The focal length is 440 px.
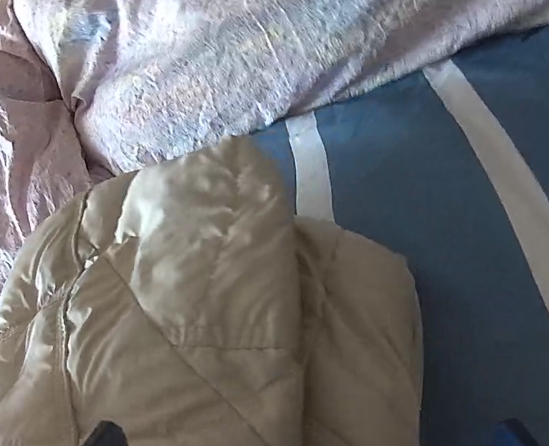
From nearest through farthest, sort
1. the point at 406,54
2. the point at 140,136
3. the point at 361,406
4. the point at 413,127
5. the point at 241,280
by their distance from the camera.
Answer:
the point at 361,406 < the point at 241,280 < the point at 413,127 < the point at 406,54 < the point at 140,136

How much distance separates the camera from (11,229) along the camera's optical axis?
520 mm

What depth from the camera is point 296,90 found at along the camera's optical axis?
0.370 m

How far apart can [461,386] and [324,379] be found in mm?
77

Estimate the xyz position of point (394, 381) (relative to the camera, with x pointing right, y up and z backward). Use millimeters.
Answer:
(42, -56, -144)

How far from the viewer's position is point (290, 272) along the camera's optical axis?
0.164 m

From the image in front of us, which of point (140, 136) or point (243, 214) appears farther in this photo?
point (140, 136)

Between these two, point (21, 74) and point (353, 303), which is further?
point (21, 74)

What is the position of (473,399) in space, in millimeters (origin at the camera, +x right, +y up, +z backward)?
(88, -76, -169)

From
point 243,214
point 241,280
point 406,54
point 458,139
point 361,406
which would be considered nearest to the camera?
point 361,406

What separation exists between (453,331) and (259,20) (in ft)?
0.908

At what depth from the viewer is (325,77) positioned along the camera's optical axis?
1.181ft

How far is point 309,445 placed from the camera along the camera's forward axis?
0.425 ft

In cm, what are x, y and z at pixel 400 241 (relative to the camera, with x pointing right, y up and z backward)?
(7.4, -1.0, -25.1)

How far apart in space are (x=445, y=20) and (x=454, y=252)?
21.1 centimetres

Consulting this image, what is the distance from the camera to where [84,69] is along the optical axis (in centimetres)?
45.2

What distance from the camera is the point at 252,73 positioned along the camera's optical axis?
0.366 meters

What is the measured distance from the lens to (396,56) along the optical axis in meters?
0.344

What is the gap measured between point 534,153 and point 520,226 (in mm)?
58

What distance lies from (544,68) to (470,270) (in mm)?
191

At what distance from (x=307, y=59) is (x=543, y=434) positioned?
0.314m

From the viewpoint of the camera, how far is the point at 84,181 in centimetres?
48.4

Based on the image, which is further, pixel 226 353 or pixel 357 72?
pixel 357 72
